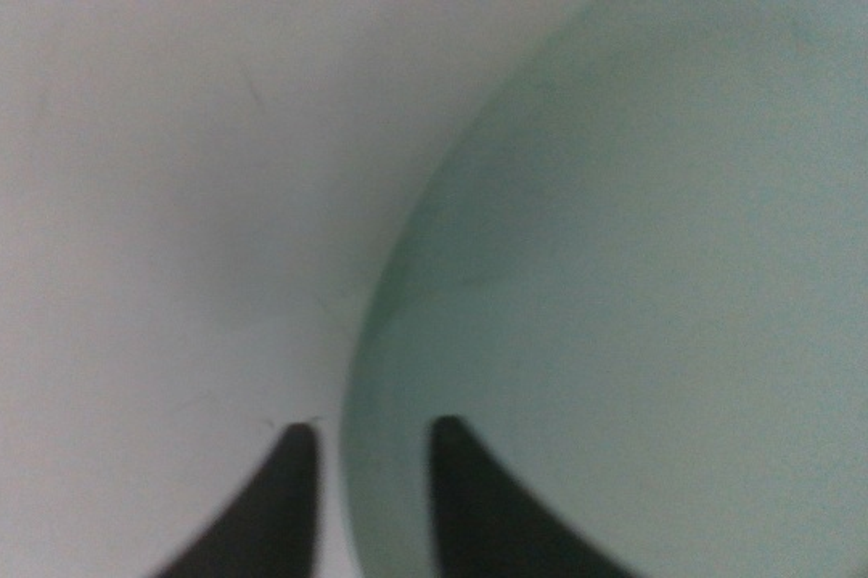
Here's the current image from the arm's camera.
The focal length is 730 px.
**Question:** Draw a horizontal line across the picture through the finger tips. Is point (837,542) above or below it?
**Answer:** Below

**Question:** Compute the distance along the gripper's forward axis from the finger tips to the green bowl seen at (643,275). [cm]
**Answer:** Approximately 5.2 centimetres

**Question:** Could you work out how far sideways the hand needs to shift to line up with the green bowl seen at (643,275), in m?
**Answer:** Right by 0.060 metres

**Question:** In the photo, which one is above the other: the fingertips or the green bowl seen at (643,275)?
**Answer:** The green bowl seen at (643,275)

